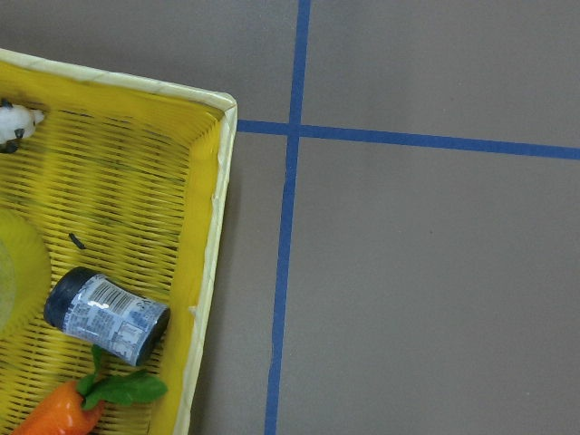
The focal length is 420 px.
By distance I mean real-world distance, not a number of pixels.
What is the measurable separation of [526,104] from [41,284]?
42.8 centimetres

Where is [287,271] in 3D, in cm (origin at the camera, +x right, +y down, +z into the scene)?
(-0.2, 4.7, 35.5)

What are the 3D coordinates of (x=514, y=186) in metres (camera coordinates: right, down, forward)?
(0.194, -0.026, 0.362)

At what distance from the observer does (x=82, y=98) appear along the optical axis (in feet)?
1.00

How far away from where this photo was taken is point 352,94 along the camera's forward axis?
355 mm

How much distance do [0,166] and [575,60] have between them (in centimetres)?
49.3

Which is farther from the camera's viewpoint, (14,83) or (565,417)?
(565,417)

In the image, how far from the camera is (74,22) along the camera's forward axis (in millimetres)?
345

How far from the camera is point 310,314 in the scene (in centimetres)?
35.7

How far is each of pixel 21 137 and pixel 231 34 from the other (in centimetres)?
18.2

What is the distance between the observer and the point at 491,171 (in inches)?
14.23

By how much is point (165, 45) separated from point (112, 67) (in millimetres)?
47

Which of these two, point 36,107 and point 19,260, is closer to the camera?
point 19,260

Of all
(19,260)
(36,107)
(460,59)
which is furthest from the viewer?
(460,59)

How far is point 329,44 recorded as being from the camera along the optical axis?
35.4cm

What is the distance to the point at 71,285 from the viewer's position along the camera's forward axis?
303 millimetres

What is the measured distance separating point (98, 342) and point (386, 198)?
251 mm

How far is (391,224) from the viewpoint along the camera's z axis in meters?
0.36

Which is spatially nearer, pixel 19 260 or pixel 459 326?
pixel 19 260

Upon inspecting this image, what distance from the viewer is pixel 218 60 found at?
0.35 m

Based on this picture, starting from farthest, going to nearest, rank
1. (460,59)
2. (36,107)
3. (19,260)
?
(460,59) → (36,107) → (19,260)

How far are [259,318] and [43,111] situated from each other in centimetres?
24.2

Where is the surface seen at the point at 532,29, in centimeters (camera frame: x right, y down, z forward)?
(21.0, -16.2, 36.1)
